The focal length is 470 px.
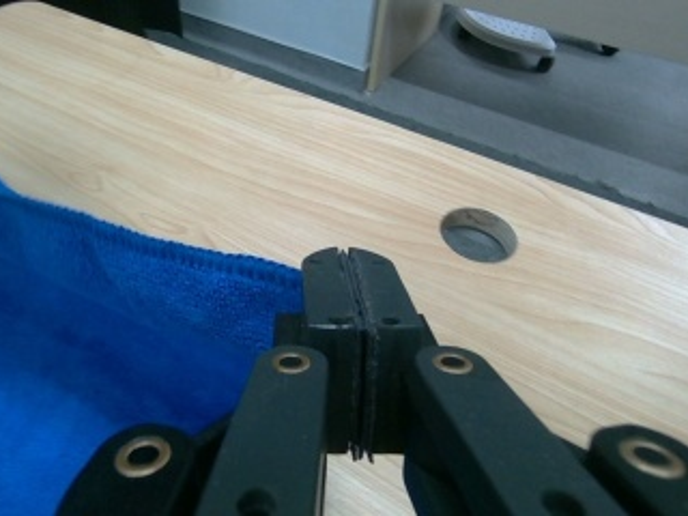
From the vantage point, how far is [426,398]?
0.066 m

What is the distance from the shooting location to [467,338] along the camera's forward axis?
260 millimetres

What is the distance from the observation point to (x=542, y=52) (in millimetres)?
1651

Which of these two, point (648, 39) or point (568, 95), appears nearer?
point (648, 39)

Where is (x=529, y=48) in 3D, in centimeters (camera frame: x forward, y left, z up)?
(165.3, -63.2, 71.9)

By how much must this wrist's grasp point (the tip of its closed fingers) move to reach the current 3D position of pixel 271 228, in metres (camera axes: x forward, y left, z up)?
(0.186, 0.045, 0.025)

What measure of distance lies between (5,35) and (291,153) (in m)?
0.341

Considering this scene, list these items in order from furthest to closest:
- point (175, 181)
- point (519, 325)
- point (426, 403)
point (175, 181)
point (519, 325)
point (426, 403)

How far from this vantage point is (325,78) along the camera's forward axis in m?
1.556

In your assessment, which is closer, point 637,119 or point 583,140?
point 583,140

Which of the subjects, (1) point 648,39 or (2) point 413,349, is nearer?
(2) point 413,349

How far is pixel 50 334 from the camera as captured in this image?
0.234 meters

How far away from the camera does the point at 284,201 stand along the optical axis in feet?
1.040

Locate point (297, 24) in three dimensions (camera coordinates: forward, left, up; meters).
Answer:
(1.499, 0.151, 0.756)

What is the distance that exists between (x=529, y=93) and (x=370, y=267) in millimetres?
1714

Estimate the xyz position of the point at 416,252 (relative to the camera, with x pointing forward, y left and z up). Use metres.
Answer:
(0.298, -0.044, 0.003)

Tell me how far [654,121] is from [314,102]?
5.101ft

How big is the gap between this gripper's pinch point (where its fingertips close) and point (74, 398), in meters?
0.176

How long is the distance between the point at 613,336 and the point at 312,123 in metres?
0.256

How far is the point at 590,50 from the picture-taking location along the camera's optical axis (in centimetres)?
185.5

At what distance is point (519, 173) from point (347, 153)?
129 millimetres

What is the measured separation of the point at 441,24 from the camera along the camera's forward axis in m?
1.913

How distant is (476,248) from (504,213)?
0.042 metres

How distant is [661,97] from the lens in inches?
65.39

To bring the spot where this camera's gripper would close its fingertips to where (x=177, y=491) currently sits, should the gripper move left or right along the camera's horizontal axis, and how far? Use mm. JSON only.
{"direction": "left", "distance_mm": 16}

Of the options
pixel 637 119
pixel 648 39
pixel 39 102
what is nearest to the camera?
pixel 39 102

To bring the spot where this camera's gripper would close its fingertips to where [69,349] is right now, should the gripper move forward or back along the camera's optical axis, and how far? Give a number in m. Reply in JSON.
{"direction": "forward", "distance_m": 0.117}
